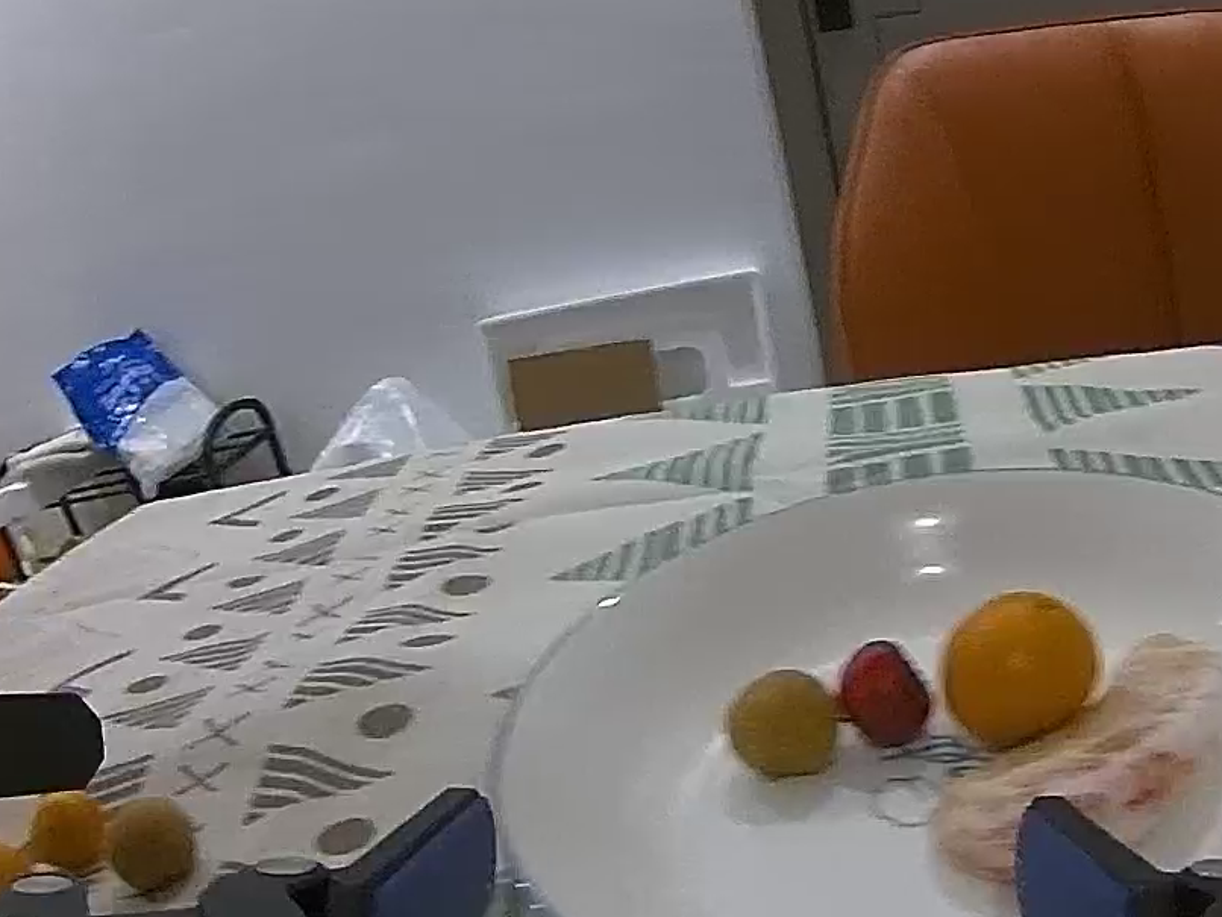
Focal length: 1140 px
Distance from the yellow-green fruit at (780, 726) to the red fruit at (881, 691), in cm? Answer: 2.6
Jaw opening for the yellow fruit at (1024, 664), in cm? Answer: 3.7
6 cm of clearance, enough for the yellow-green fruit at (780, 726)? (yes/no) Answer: Yes.
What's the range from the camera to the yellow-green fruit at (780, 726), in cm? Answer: 26.6
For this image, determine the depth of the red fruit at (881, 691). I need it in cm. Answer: 27.1
